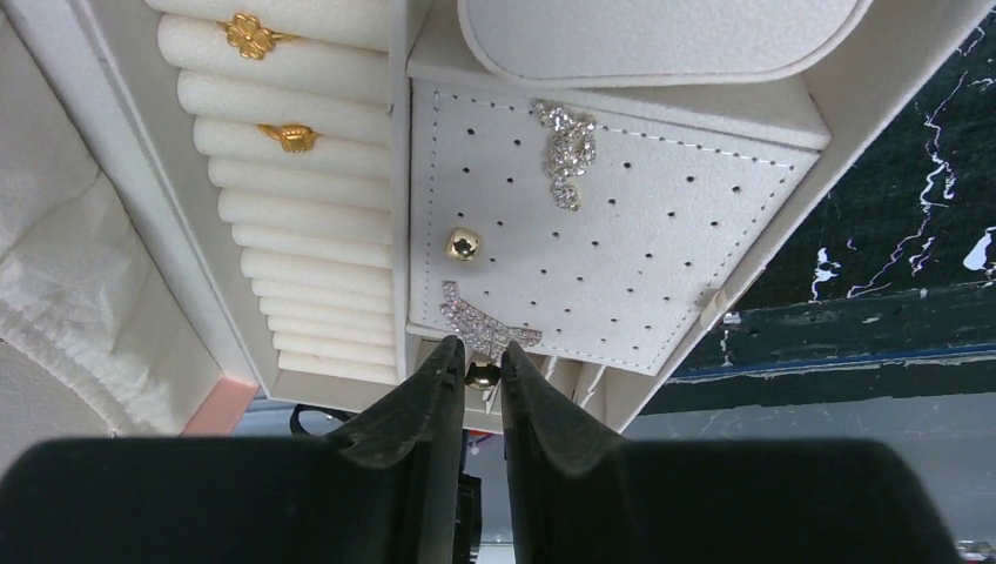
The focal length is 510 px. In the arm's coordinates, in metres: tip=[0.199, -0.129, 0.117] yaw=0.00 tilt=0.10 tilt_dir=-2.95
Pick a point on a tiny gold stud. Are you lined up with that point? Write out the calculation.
Tiny gold stud: pixel (465, 240)
Where the gripper would land: (490, 275)
Error right in the image ~ -0.008 m
Error up in the image ~ 0.015 m
Image right, in the arm's axes = (cos(yaw), sin(yaw)) = (cos(0.00), sin(0.00)) = (1.000, 0.000)
Image up, in the arm's axes = (-sin(yaw), cos(yaw)) = (0.000, 1.000)
Move = error right * image right + error up * image up = -0.008 * (1.000, 0.000) + 0.015 * (0.000, 1.000) = (-0.008, 0.015) m
Target = tip + move = (0.199, -0.129) + (-0.008, 0.015) = (0.191, -0.114) m
Length of the move = sqrt((-0.008)**2 + 0.015**2) = 0.017 m
Lined up (within 0.02 m)? 0.017 < 0.02, so yes
